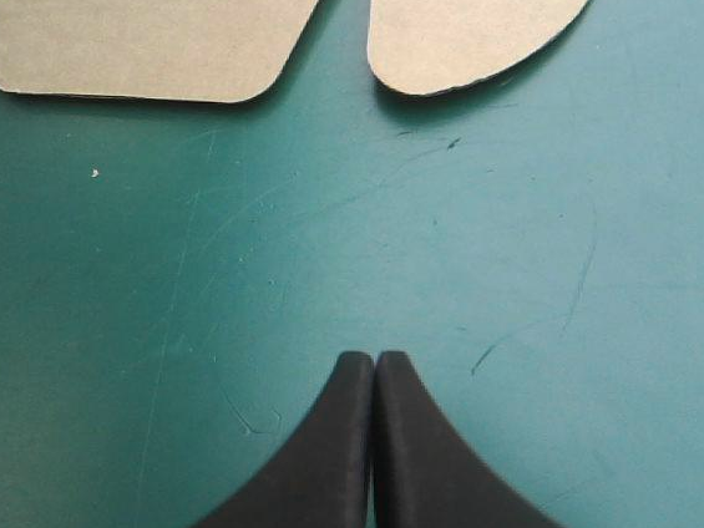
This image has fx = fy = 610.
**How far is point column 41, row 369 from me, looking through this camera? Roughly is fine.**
approximately 22cm

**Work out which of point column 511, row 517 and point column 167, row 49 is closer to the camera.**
point column 511, row 517

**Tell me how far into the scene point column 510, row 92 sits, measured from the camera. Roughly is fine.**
approximately 23cm

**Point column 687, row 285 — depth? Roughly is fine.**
approximately 20cm

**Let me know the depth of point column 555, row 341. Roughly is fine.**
approximately 20cm

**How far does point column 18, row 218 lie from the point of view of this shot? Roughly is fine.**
approximately 24cm

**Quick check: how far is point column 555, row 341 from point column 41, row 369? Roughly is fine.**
approximately 17cm

